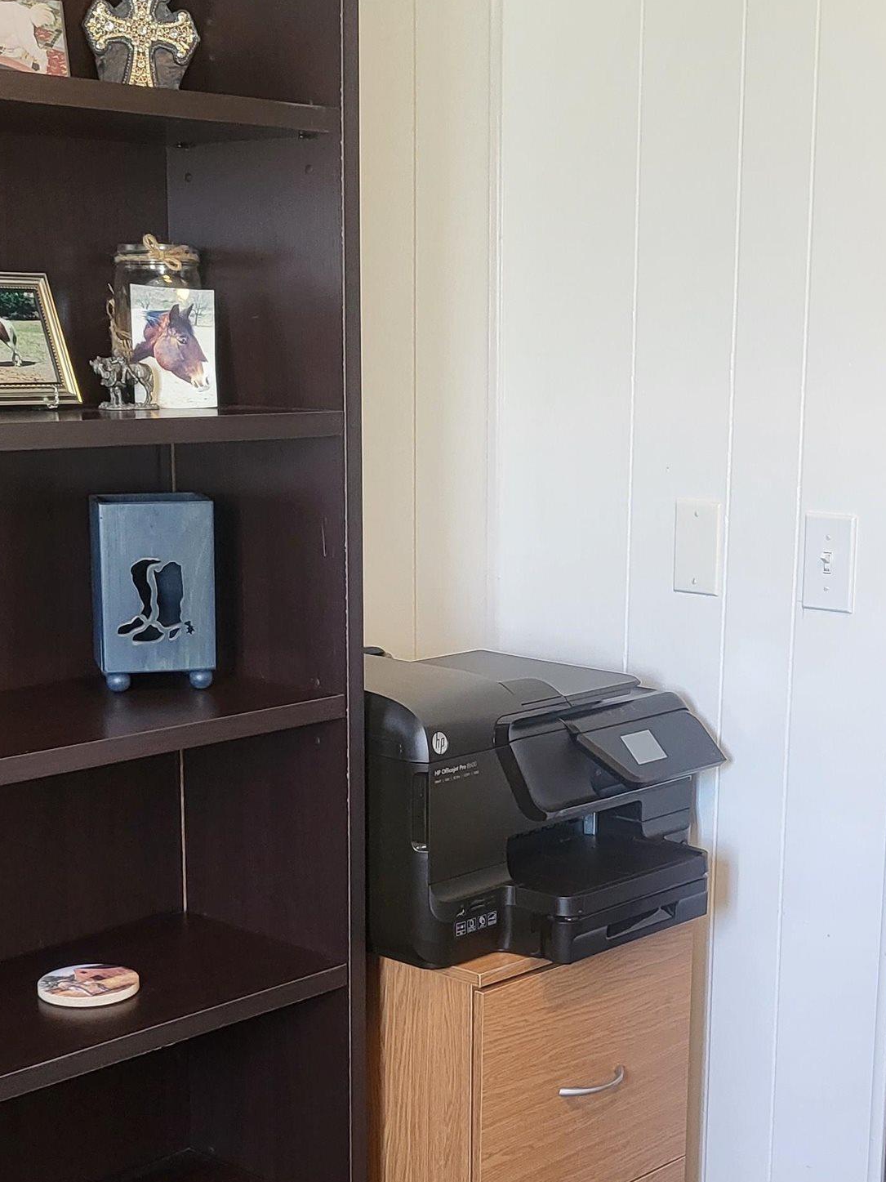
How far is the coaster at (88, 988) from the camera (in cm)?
197.6
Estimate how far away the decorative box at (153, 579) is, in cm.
205.1
